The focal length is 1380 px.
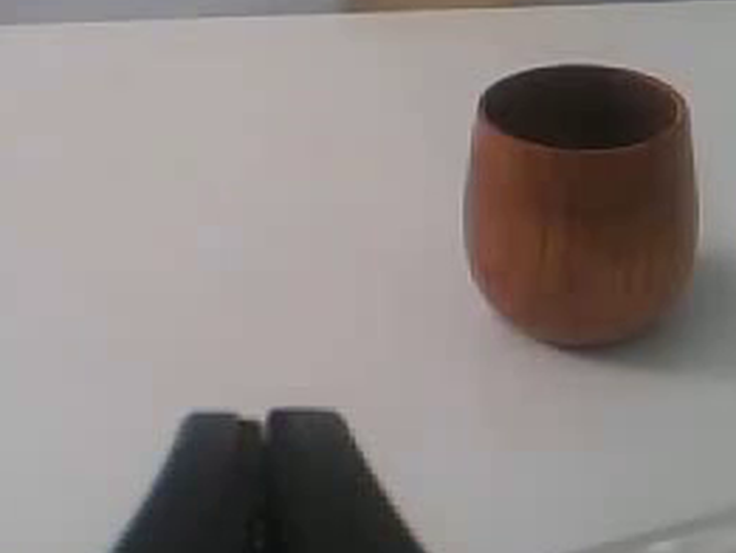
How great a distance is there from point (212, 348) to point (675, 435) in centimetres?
15.1

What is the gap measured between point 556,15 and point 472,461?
0.369 m

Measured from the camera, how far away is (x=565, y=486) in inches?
16.16

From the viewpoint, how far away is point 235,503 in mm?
99

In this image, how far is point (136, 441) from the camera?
433 millimetres

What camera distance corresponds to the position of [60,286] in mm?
510

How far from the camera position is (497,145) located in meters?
0.434

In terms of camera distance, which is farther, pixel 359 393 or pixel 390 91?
pixel 390 91

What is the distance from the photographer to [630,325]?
45.0 cm

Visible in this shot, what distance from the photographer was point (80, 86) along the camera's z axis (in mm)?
672

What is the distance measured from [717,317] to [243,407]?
162mm

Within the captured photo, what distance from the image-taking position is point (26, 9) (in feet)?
2.510

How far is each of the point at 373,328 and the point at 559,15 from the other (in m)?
0.308

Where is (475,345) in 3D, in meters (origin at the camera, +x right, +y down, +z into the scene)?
(0.035, 0.022, 0.472)

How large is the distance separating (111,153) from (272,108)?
0.081 meters

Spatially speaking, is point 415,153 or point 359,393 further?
point 415,153

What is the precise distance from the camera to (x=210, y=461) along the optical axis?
0.105m

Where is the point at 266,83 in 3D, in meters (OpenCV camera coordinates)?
(-0.049, -0.094, 0.668)

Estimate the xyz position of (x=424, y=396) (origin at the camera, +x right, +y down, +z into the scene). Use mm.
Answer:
(17, 37, 448)

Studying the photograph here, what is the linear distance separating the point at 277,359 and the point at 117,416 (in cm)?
5.7
